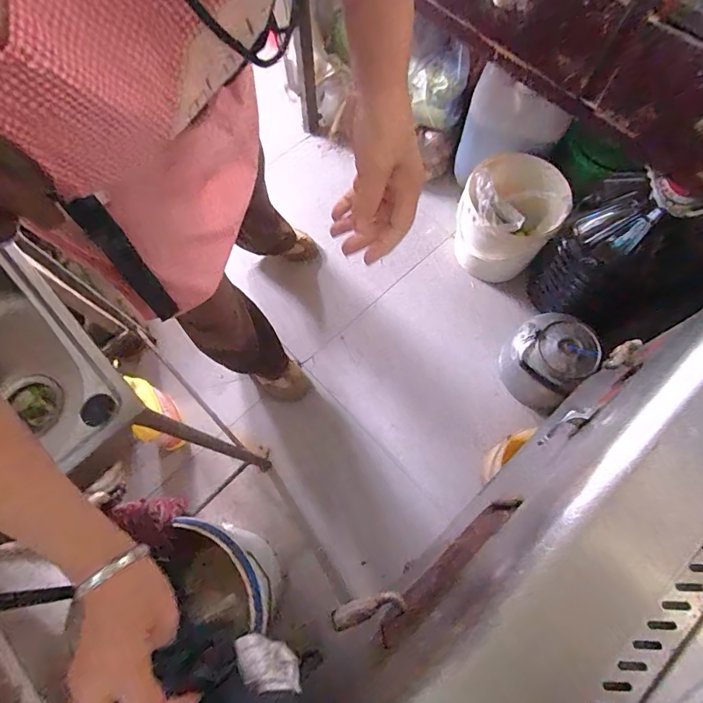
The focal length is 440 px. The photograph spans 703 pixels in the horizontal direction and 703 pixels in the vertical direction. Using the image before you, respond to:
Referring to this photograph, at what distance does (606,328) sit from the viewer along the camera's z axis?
1107 mm

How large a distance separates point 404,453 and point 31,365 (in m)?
0.823

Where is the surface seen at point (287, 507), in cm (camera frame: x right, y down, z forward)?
(-16.2, 39.4, 111.1)

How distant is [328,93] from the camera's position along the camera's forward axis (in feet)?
4.693

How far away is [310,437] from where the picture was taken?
46.24 inches

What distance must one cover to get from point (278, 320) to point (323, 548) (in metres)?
0.615

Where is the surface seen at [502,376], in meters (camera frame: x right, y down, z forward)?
(0.427, 0.071, 1.240)

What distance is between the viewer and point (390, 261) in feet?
4.500

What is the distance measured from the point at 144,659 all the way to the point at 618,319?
113.6cm

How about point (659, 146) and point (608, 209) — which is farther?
point (608, 209)

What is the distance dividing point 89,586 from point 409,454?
869 mm

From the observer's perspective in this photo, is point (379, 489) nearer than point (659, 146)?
No

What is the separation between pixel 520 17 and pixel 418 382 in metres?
0.831

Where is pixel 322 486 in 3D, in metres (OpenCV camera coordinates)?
(-0.076, 0.348, 1.132)

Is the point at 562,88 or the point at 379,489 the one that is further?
the point at 379,489

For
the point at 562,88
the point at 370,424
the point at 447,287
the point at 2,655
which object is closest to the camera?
the point at 2,655

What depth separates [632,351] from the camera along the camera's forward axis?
0.598m

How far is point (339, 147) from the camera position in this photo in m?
1.484

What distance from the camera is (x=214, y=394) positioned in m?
1.155

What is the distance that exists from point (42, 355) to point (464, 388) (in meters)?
0.978

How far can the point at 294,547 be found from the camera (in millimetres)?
1076

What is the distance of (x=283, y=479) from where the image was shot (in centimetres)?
113.2

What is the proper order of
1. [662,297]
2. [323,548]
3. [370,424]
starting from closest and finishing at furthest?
[662,297], [323,548], [370,424]
